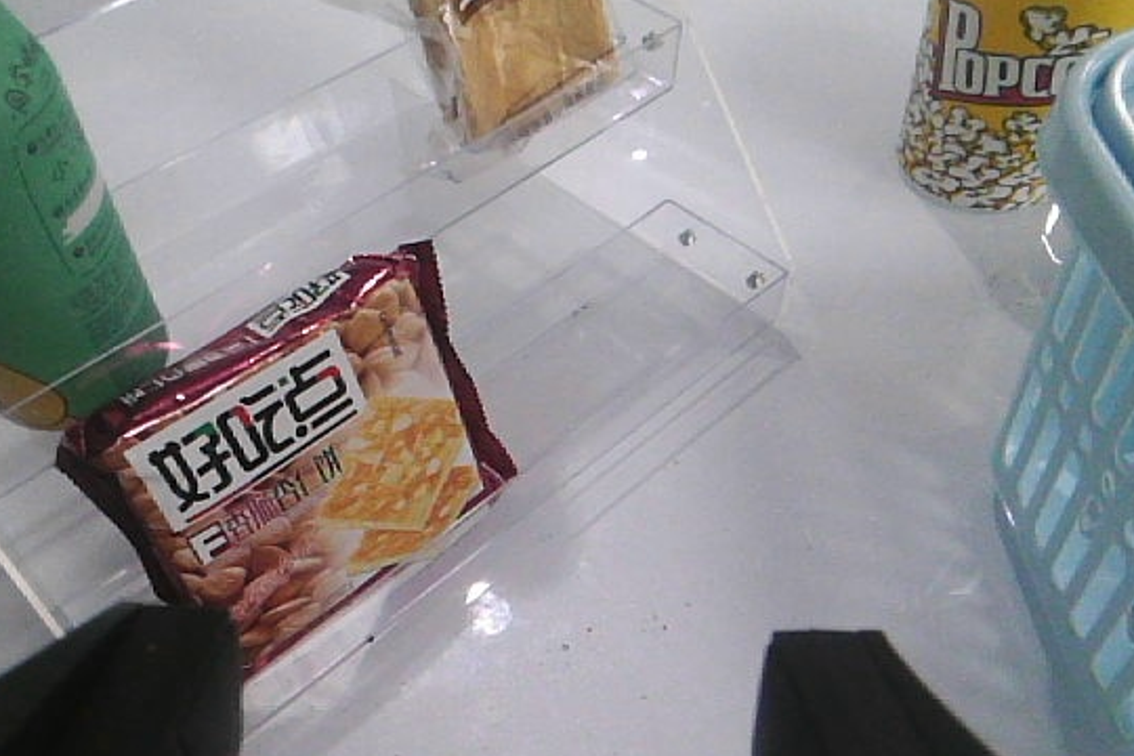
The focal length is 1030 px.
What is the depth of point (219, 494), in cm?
34.4
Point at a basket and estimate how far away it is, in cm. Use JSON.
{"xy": [1088, 460], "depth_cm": 34.9}
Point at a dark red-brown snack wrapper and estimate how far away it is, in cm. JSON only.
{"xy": [305, 456], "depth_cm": 36.0}
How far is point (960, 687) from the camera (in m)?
0.394
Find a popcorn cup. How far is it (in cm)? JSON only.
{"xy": [996, 51], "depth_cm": 48.4}
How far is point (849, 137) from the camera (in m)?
0.601
